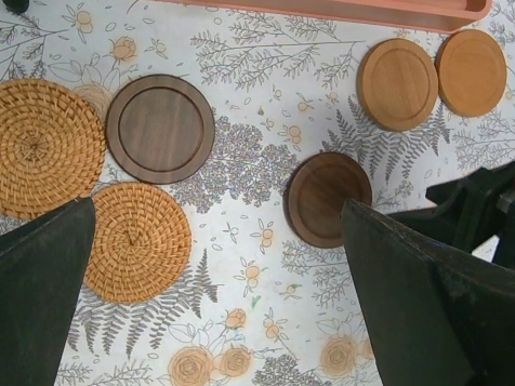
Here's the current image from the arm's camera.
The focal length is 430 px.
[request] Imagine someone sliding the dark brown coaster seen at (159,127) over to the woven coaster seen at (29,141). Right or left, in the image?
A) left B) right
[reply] A)
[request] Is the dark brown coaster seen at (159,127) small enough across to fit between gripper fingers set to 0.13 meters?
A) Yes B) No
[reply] A)
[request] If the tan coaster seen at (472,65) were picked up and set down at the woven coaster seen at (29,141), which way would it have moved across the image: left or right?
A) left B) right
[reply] A)
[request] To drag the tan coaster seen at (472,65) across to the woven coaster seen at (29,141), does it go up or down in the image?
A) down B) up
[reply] A)
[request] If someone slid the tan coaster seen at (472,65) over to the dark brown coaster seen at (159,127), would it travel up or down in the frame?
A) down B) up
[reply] A)
